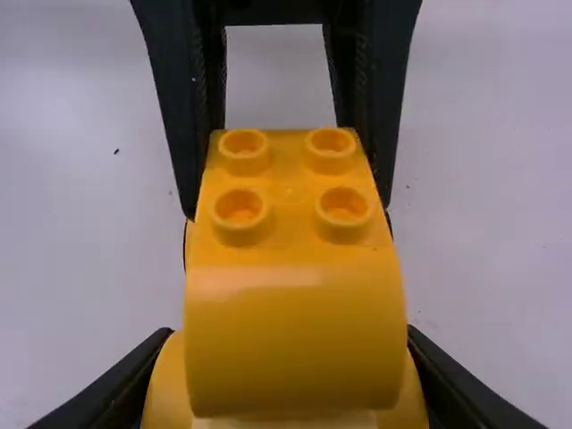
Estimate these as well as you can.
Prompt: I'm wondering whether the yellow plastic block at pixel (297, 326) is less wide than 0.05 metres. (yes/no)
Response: Yes.

